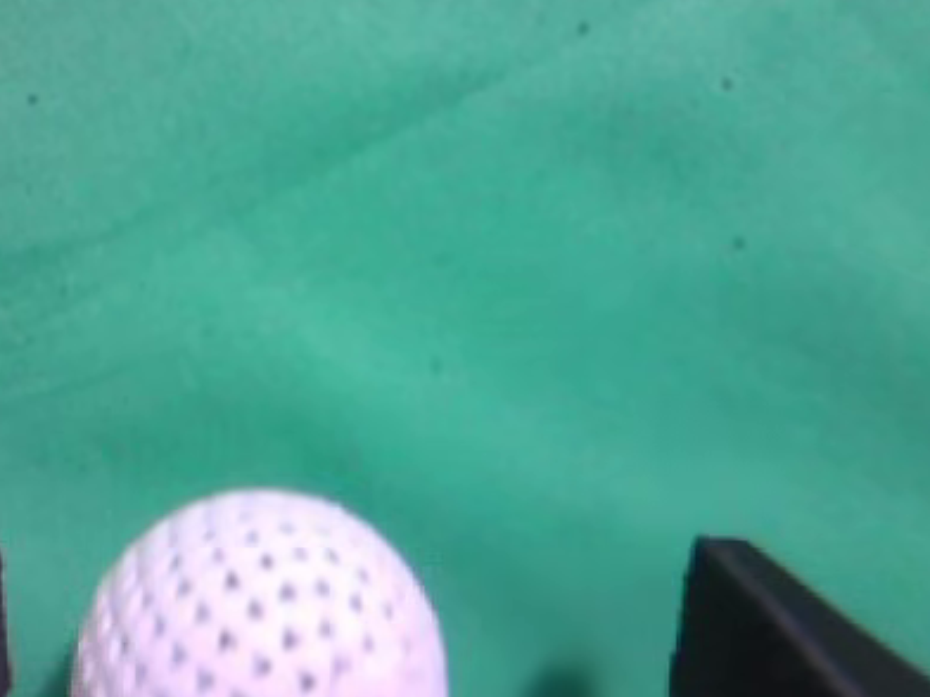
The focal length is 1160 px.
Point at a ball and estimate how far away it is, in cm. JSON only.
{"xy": [259, 672], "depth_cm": 11.0}
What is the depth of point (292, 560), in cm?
11.4
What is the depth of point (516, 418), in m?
0.147
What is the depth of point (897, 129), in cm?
14.8
